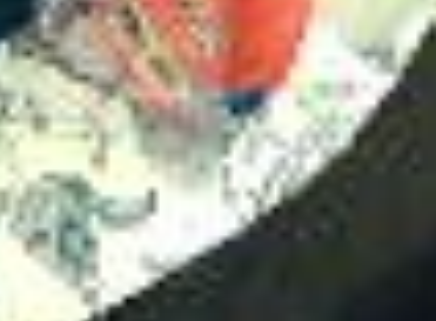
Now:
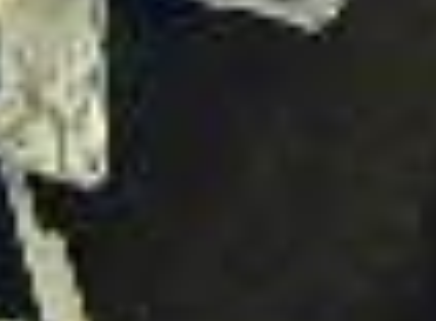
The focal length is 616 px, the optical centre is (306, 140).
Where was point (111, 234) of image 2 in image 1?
out of view
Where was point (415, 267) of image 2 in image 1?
out of view
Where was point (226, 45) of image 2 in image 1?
hidden
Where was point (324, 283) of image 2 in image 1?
out of view
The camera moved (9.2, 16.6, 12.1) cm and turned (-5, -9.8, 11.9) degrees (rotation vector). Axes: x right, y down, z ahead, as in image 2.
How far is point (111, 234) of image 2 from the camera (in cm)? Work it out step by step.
In image 1: out of view, so can't triangulate
Depth ≈ 105.4 cm
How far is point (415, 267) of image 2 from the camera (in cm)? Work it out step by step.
In image 1: out of view, so can't triangulate
Depth ≈ 118.0 cm
